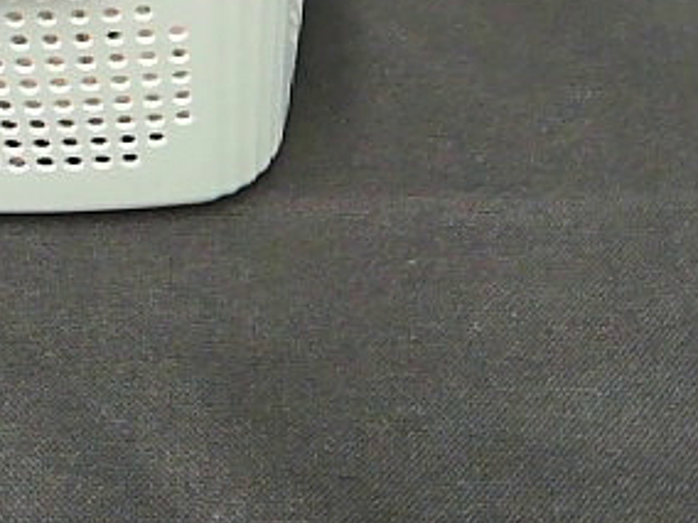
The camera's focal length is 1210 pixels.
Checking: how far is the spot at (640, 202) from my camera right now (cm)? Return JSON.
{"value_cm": 48.3}
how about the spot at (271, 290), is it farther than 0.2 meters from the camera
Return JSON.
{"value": true}
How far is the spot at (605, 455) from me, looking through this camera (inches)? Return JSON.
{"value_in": 16.4}
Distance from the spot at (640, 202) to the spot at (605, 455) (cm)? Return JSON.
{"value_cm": 11.4}
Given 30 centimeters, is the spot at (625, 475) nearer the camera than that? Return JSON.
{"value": false}
